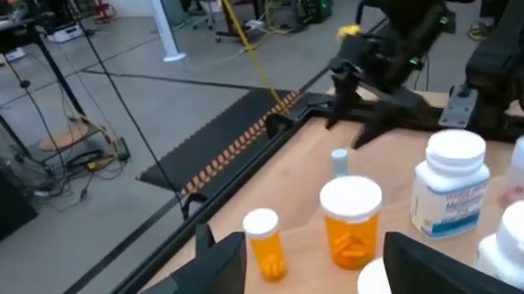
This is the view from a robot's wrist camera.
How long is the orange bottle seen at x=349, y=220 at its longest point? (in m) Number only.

0.076

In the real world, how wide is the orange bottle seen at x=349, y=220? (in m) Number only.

0.038

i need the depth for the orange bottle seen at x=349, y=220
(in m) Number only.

0.237

